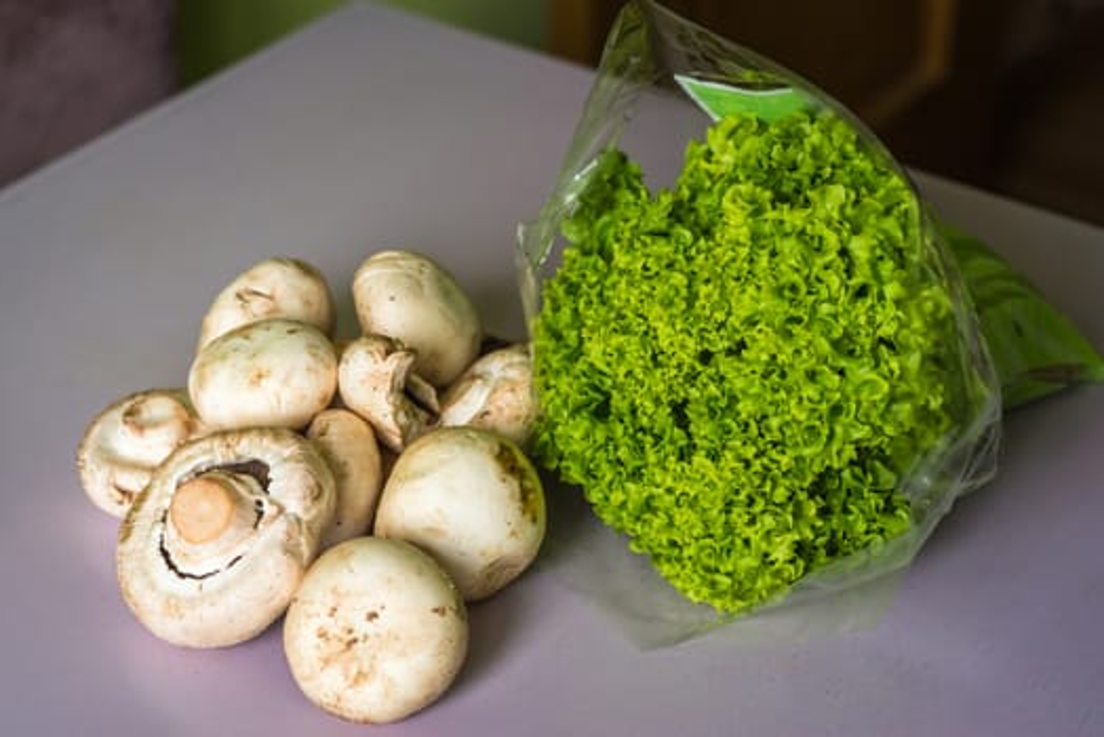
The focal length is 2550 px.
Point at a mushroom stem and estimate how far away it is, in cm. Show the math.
Location: (213, 508)
Endpoints: (169, 519), (253, 498)
Size in pixels = √((253 − 169)² + (519 − 498)²) = 87 px
Physical size ≈ 2.9 cm
Distance = focal length × physical size ÷ size in pixels = 2550 × 2.9 ÷ 87 = 85.0 cm
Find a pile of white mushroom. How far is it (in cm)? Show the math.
Location: (327, 483)
Endpoints: (138, 613), (525, 348)
Size in pixels = √((525 − 138)² + (613 − 348)²) = 469 px
Physical size ≈ 16.4 cm
Distance = focal length × physical size ÷ size in pixels = 2550 × 16.4 ÷ 469 = 89.2 cm
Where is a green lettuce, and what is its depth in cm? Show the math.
Location: (748, 356)
Endpoints: (715, 605), (791, 116)
Size in pixels = √((791 − 715)² + (605 − 116)²) = 495 px
Physical size ≈ 16.9 cm
Distance = focal length × physical size ÷ size in pixels = 2550 × 16.9 ÷ 495 = 87.1 cm
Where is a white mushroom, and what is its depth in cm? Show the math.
Location: (224, 535)
Endpoints: (146, 626), (306, 441)
Size in pixels = √((306 − 146)² + (626 − 441)²) = 245 px
Physical size ≈ 8.3 cm
Distance = focal length × physical size ÷ size in pixels = 2550 × 8.3 ÷ 245 = 86.4 cm
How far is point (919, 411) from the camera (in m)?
0.87
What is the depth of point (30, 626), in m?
0.91
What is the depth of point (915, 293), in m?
0.86
